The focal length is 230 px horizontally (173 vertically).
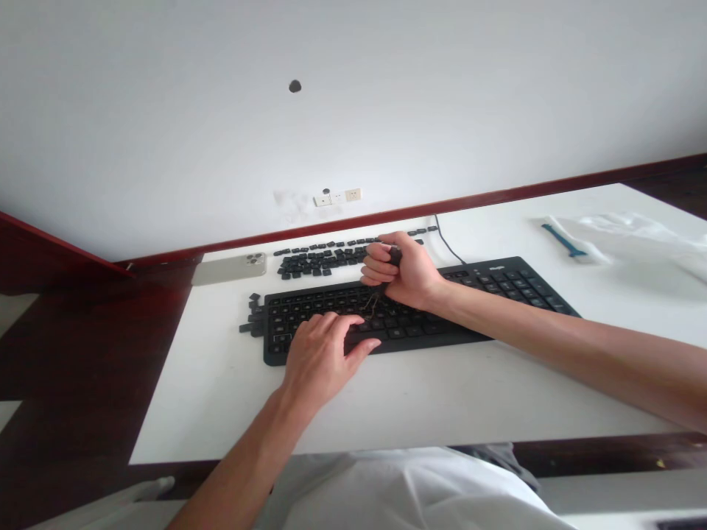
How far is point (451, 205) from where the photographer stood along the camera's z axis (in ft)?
4.701

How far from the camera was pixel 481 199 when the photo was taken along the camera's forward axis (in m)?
1.415

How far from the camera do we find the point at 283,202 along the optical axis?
1.244 meters

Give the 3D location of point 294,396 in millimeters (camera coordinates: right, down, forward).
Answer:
(-67, 193, 248)

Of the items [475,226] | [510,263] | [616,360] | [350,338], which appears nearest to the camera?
[616,360]

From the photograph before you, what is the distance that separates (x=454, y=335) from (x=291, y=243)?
0.368 meters

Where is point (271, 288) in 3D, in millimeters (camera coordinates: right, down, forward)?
(-157, 58, 411)

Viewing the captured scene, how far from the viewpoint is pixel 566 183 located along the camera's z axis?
1.433 metres

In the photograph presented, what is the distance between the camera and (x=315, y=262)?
0.445 m

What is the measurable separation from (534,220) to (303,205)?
109.9 cm

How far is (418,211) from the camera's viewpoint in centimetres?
138.1

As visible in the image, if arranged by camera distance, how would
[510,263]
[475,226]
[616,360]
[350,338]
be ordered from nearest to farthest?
[616,360] → [350,338] → [510,263] → [475,226]

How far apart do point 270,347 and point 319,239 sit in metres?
0.296

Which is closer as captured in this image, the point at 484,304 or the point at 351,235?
the point at 484,304

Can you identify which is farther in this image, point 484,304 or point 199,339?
point 199,339

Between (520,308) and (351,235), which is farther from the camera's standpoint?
(351,235)

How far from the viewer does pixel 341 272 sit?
0.425 meters

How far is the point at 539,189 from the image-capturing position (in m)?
1.412

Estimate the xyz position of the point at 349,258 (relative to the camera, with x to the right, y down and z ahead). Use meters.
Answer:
(-0.011, -0.018, 0.446)

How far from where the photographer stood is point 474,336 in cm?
32.7

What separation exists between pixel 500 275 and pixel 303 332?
0.312 m

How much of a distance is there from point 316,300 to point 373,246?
15.7 cm

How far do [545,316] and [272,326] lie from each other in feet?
1.118
